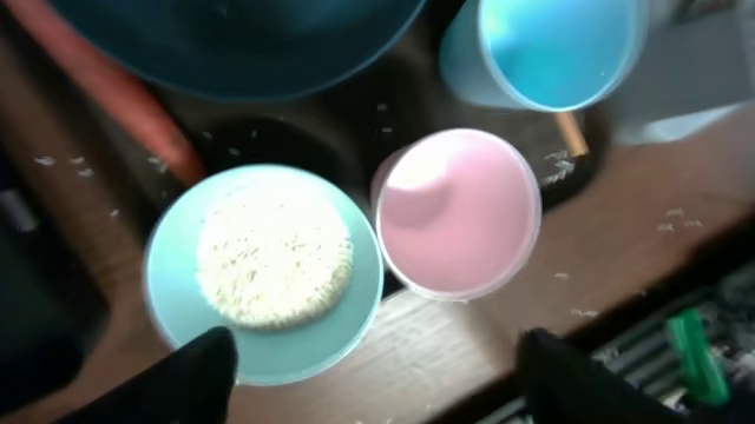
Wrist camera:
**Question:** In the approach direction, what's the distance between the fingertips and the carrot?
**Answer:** roughly 5.1 inches

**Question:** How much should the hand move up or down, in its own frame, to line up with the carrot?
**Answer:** 1.9 inches up

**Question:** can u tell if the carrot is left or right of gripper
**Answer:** left

